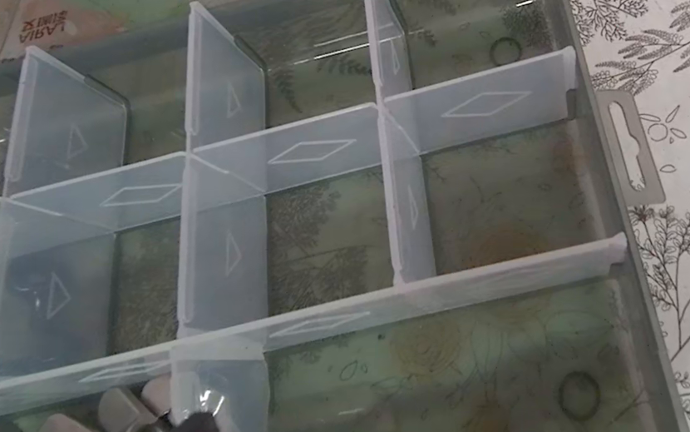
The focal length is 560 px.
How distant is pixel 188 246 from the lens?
0.711 feet

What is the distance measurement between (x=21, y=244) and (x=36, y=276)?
0.01m

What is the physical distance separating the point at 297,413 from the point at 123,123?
163 millimetres

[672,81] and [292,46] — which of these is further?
[292,46]

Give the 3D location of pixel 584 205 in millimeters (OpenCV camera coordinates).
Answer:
(98, -3, 218)

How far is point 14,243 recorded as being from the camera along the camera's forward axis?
253 millimetres

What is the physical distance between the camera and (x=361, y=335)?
243 millimetres

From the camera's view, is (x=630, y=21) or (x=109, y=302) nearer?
(x=630, y=21)

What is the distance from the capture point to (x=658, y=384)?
0.17 m

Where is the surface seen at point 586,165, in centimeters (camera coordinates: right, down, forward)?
(10.1, -1.9, 22.0)

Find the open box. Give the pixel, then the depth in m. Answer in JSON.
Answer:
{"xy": [667, 398], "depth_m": 0.155}

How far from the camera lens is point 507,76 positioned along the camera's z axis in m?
0.19

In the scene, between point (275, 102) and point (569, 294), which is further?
point (275, 102)

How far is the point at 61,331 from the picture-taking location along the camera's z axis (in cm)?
26.6

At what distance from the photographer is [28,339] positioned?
0.830ft

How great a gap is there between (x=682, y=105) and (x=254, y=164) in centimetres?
18.1

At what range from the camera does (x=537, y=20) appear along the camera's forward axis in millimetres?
246

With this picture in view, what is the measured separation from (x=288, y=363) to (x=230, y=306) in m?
0.04
